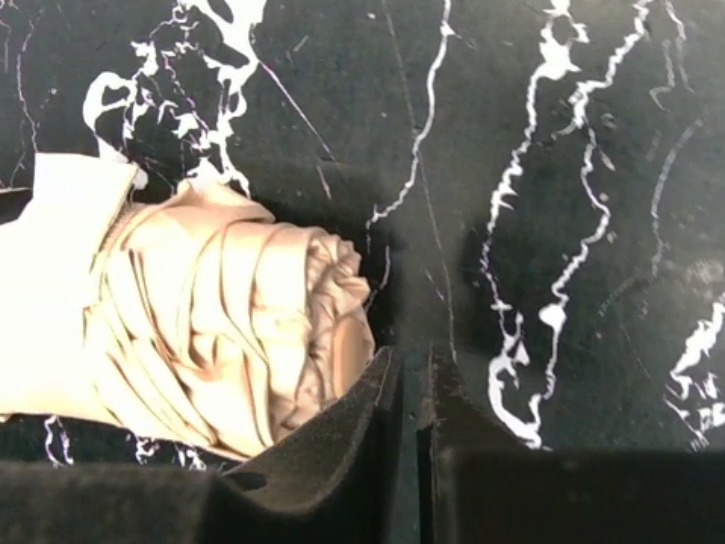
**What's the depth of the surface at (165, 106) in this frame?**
0.204 meters

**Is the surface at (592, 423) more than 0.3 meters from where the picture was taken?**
No

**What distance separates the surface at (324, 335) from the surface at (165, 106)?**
0.088 meters

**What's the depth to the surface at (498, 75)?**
0.167 meters

